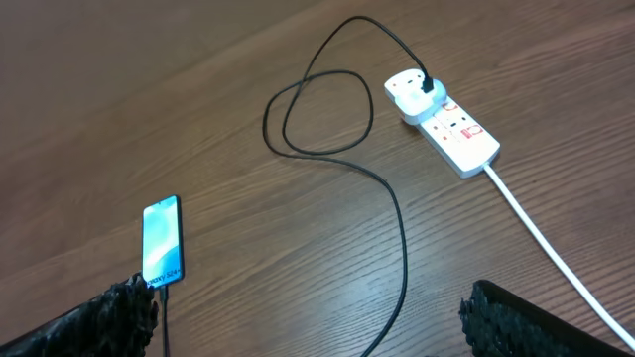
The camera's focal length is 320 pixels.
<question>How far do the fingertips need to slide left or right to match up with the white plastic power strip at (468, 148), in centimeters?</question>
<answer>right 20.6cm</answer>
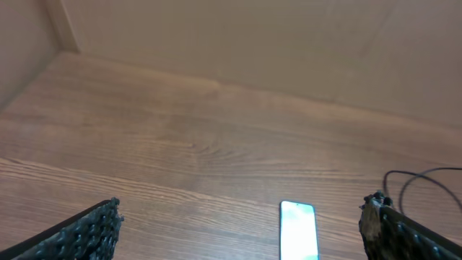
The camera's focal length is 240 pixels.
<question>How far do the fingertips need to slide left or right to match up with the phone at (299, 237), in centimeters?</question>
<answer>right 13.7cm</answer>
